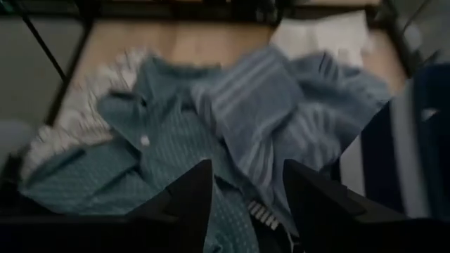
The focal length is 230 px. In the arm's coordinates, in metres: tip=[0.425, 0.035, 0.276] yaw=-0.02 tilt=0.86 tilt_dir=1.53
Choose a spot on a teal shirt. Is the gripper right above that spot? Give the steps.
Teal shirt: at (141, 161)
Spot straight below the gripper: (229, 219)
Error right in the picture ≈ -0.120 m
Error up in the picture ≈ 0.071 m
Picture right, in the arm's axes = (cos(yaw), sin(yaw)) = (cos(-0.02), sin(-0.02)) = (1.000, -0.020)
Picture up, in the arm's axes = (-sin(yaw), cos(yaw)) = (0.020, 1.000)
Move = error right × picture right + error up × picture up = -0.120 × (1.000, -0.020) + 0.071 × (0.020, 1.000) = (-0.119, 0.073) m
Goal = tip + move = (0.425, 0.035) + (-0.119, 0.073) = (0.306, 0.108) m
Distance to move = √((-0.119)² + 0.073²) = 0.140 m
Lined up (within 0.02 m)? 0.140 ≥ 0.02, so no
